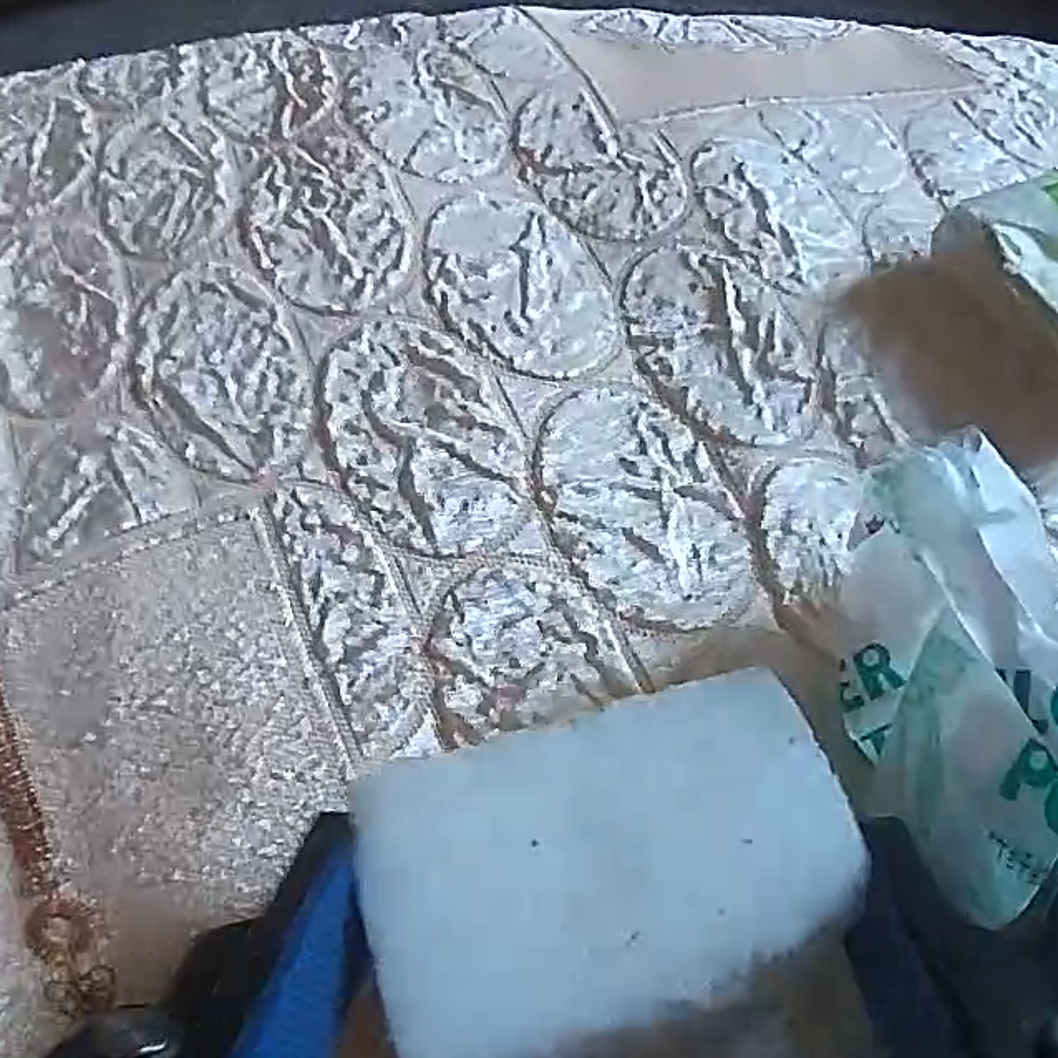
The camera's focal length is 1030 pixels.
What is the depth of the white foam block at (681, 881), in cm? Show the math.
True size ≈ 5.6 cm
Opposite edges: (375, 964), (859, 834)
Apparent size = sqrt((859 - 375)^2 + (964 - 834)^2) = 501 px
Depth = focal length * true size / apparent size = 1030 * 5.6 / 501 = 11.5 cm
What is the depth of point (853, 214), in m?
0.195
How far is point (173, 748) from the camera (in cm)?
13.8
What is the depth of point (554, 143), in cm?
19.0
